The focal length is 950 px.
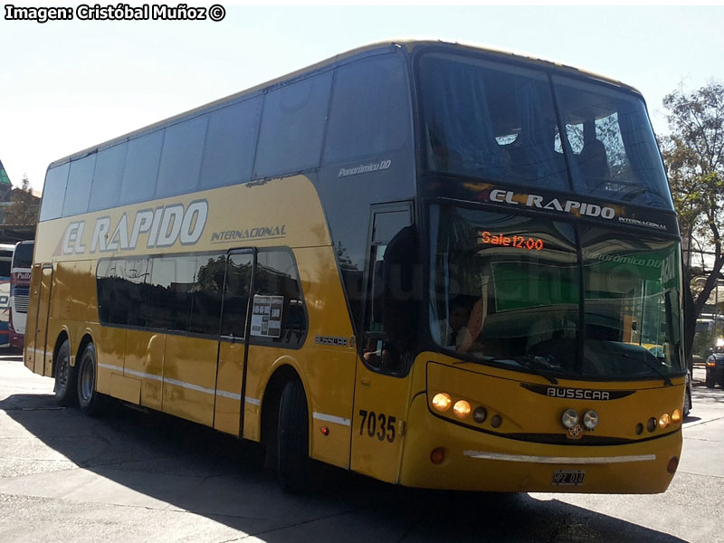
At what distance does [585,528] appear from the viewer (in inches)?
320

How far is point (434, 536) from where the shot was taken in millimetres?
7566

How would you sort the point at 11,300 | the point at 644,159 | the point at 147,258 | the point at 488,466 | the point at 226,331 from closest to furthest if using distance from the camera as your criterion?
the point at 488,466, the point at 644,159, the point at 226,331, the point at 147,258, the point at 11,300

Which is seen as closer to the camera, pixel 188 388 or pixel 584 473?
pixel 584 473

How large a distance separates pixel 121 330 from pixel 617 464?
8207mm

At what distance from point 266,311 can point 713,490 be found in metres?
5.24

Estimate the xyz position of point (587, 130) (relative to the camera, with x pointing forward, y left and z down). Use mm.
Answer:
(8422, -2000, -1247)

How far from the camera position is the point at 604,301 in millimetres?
7711

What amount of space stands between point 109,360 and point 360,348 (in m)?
7.12

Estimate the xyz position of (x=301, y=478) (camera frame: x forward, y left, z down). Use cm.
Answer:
(895, 57, 195)

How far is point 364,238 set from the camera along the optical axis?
819cm

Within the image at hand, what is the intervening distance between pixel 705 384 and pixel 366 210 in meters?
32.4

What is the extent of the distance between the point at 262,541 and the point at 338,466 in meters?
1.50

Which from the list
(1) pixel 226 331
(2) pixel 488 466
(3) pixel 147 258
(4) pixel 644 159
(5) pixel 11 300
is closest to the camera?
(2) pixel 488 466

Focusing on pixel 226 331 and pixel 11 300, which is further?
pixel 11 300

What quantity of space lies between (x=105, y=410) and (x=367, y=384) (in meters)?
8.45

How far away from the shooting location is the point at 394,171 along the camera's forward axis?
310 inches

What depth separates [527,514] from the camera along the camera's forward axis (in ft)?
28.5

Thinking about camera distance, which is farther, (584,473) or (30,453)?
(30,453)

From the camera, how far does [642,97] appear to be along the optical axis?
29.9 feet

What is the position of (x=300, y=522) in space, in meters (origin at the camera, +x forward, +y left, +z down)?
(7.86, 0.50, 2.08)

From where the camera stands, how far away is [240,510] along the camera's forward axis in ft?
27.1

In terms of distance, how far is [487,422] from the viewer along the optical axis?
7.19 m
